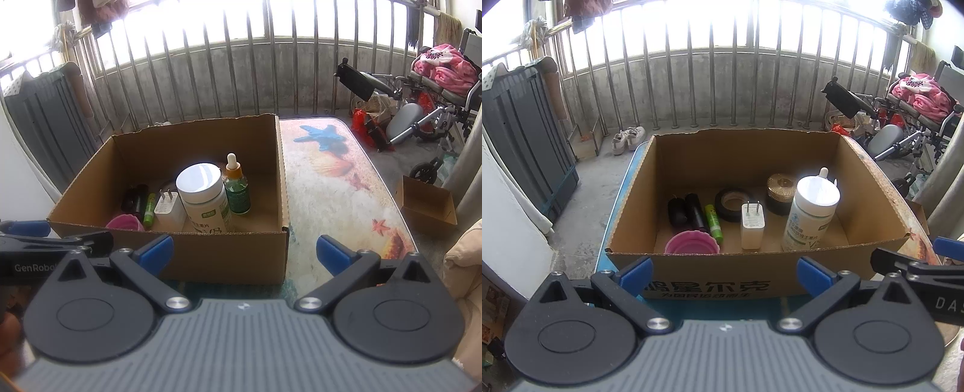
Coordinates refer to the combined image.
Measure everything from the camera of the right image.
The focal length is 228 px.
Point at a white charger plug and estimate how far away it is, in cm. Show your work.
Location: (752, 226)
Edges: (740, 226), (764, 226)
Size in the image = 764 - 740 = 24 px
Physical size ≈ 3.0 cm
Depth = focal length · physical size / size in the image = 228 · 3.0 / 24 = 28.5 cm
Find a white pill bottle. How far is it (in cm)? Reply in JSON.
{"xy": [810, 211], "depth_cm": 24.3}
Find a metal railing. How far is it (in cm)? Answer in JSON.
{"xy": [733, 84], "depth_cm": 141.0}
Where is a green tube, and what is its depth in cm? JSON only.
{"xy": [713, 223], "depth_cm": 32.8}
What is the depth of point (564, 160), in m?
1.033
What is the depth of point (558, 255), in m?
0.855
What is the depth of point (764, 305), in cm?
26.1
